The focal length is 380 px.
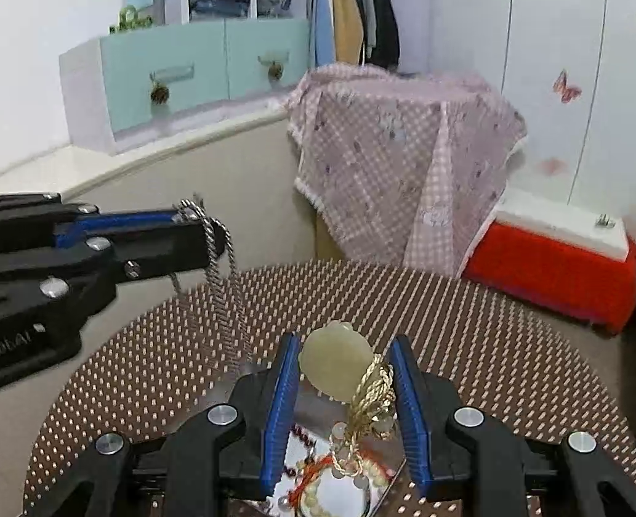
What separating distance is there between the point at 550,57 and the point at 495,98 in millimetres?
360

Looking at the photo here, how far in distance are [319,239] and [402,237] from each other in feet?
1.238

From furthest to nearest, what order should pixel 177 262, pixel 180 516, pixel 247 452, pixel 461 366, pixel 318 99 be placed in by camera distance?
pixel 318 99 > pixel 461 366 > pixel 177 262 > pixel 247 452 > pixel 180 516

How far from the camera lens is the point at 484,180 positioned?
119.9 centimetres

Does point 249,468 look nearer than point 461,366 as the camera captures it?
Yes

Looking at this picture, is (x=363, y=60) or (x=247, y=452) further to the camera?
(x=363, y=60)

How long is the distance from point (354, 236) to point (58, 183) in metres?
0.850

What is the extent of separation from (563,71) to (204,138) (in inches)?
52.51

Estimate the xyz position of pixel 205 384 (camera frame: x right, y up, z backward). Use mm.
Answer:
(-107, -118, -336)

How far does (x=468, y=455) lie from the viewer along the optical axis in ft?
0.220

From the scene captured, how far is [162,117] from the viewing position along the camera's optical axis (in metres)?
0.849

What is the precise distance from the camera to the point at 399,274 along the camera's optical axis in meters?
0.469

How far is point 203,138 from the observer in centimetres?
86.8

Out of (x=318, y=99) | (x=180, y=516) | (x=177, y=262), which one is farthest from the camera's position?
(x=318, y=99)

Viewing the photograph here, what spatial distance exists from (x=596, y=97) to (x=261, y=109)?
1.261 metres

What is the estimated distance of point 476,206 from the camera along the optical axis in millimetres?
1206

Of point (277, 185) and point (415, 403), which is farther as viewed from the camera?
point (277, 185)

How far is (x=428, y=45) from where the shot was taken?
1.357 m

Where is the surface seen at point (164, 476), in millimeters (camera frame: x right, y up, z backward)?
(-32, -44, -64)

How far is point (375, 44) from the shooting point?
1279 mm

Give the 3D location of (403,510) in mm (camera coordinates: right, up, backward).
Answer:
(59, -184, -228)

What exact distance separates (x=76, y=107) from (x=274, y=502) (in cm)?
106.1

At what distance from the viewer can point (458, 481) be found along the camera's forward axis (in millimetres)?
62
